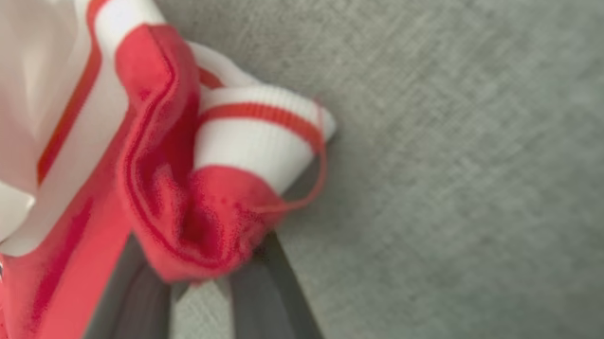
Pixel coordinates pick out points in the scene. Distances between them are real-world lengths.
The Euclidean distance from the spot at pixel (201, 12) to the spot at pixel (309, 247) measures 5 cm.
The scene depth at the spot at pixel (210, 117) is 7 cm.
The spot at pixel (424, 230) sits 7 cm from the camera.
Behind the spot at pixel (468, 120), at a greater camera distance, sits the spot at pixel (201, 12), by 2 cm.
